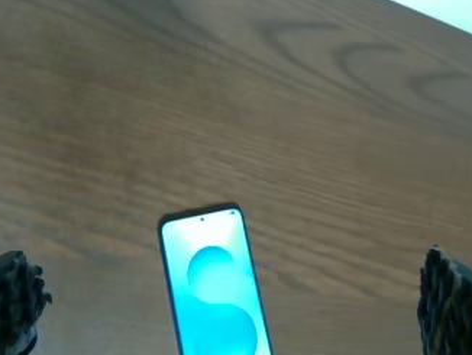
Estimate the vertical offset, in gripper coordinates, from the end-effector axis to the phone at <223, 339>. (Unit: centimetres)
It's 25.0 centimetres down in the gripper's frame.
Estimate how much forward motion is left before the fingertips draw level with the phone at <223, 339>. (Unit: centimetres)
18.6 centimetres along the approach axis.
